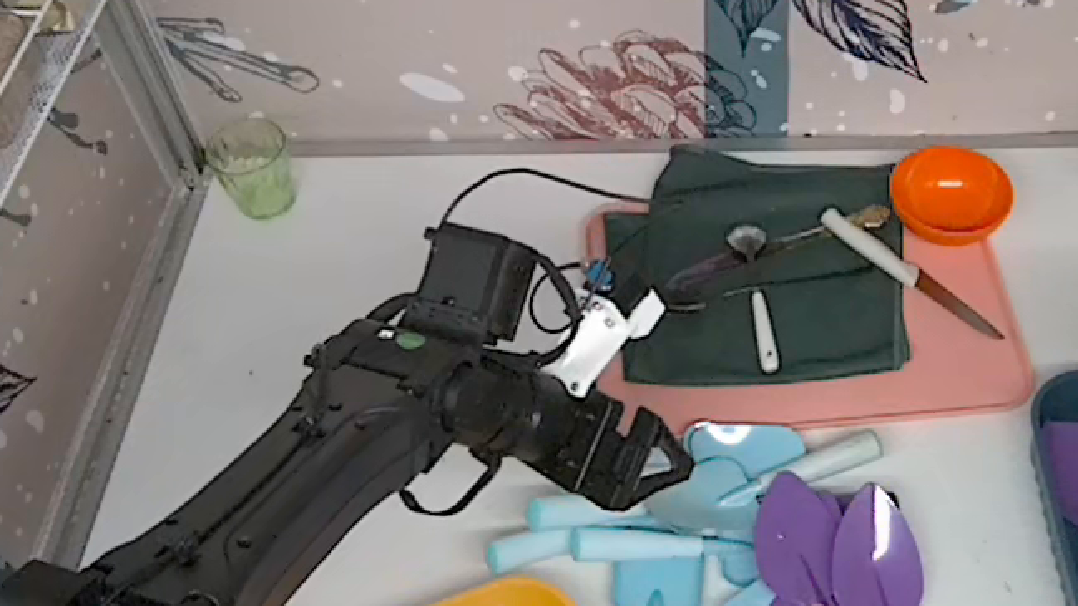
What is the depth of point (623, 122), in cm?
125.7
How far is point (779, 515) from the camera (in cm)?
92.9
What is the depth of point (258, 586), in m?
0.495
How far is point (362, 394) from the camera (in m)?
0.606
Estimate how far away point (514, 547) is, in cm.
90.6
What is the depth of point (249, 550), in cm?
49.8
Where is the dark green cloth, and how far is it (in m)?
(798, 264), 1.126 m
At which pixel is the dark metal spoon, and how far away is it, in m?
(741, 241), 1.152 m
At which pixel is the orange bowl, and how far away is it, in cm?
(939, 193), 112.9 cm
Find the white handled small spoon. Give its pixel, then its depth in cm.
(768, 354), 105.7 cm
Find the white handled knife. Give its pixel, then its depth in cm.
(879, 256), 112.0 cm
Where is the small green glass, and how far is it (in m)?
(248, 155), 1.186 m
